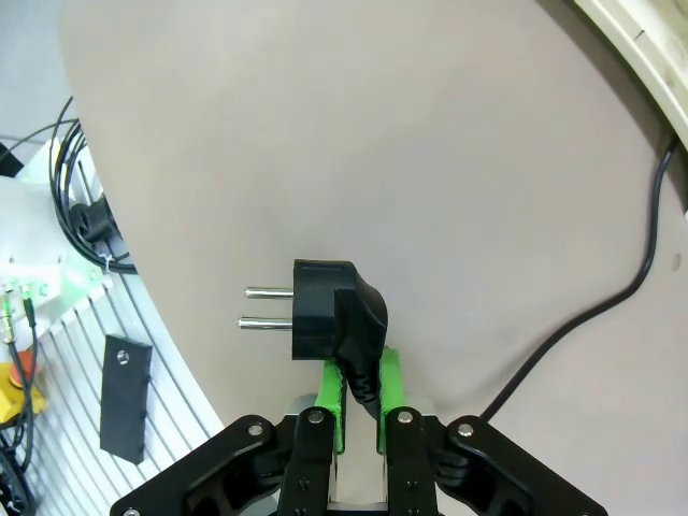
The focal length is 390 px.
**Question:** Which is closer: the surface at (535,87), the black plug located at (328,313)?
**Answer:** the black plug located at (328,313)

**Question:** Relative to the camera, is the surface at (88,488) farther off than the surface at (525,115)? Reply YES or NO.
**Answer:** YES

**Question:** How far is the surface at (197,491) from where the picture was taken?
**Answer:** 0.076 m

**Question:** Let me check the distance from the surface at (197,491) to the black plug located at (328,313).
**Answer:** 0.065 m

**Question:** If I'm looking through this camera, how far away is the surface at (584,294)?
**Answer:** 0.236 m

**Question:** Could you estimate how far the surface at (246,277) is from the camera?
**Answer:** 0.251 m

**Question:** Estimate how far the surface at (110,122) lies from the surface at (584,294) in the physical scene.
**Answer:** 0.392 m

